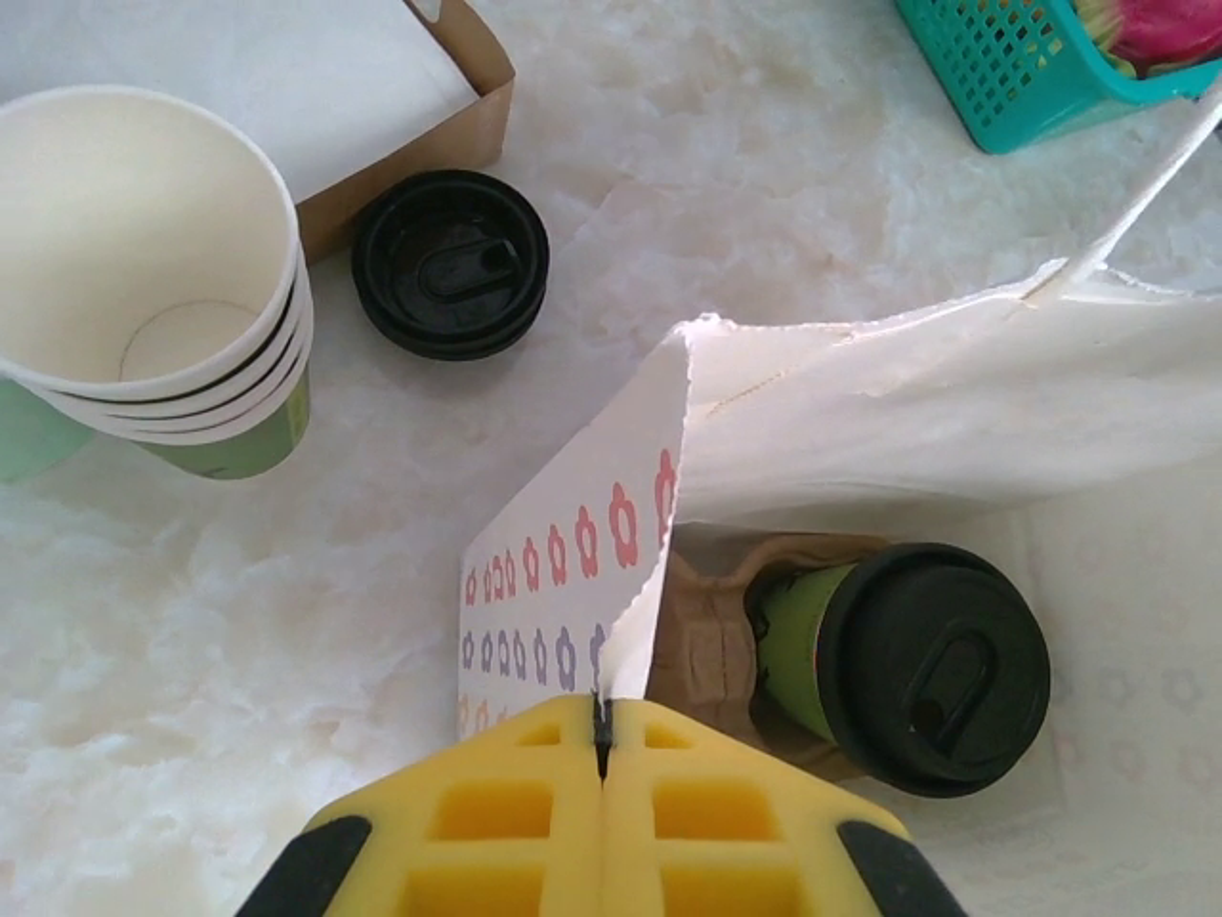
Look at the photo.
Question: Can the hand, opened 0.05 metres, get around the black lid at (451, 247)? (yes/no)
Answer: no

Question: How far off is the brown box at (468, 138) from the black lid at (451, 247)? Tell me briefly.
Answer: Around 0.054 metres, point to point.

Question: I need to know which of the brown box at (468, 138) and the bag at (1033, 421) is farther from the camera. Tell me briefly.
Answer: The brown box is the farther one.

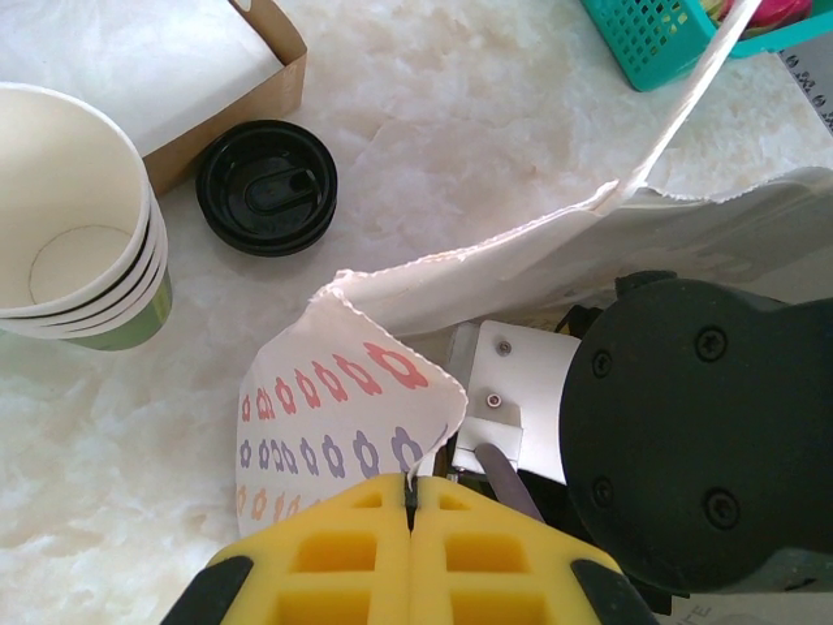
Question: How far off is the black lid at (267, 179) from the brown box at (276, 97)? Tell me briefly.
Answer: Around 0.056 metres, point to point.

